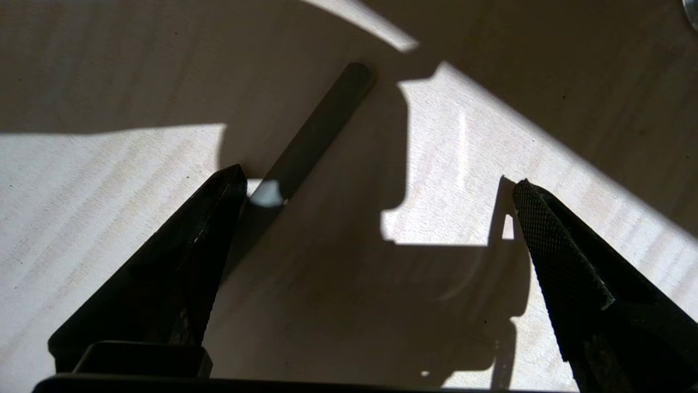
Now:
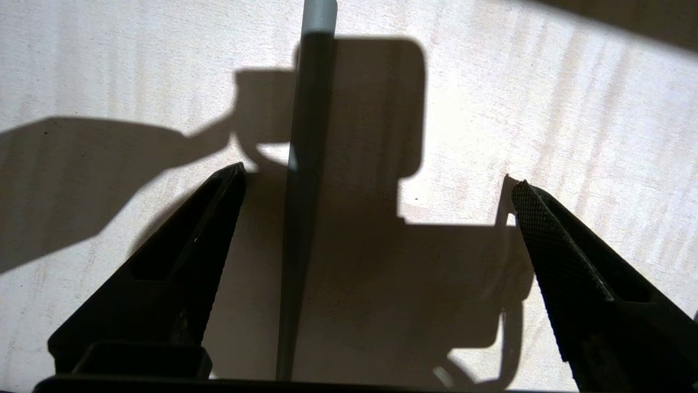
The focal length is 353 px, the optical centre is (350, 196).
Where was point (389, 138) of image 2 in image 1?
[493, 278]
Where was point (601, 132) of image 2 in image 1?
hidden
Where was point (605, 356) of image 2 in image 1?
on the gripper
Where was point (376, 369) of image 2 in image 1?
out of view
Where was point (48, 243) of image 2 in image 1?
hidden
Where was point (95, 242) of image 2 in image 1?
hidden
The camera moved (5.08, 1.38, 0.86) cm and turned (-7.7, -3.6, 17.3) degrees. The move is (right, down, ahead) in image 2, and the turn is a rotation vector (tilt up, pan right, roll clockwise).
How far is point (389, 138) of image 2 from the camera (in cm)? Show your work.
Match in image 1: (493, 278)
Lens distortion: small
Corrected for the turn = (493, 278) rotated by (7.7, 3.6, -17.3) degrees = (528, 182)
Disparity in x = 528 − 389 = 139 px
Pixels from centre = 528 − 350 = 178 px
Depth = (focal length × move right − pixels from centre × move ahead) / disparity = (353 × 5.08 − 178 × 0.86) / 139 = (1793.24 − 153.08) / 139 = 1640.16 / 139 = 11.8 cm
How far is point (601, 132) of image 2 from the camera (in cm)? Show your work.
Match in image 1: hidden, so can't triangulate
Depth by eye ≈ 11.8 cm
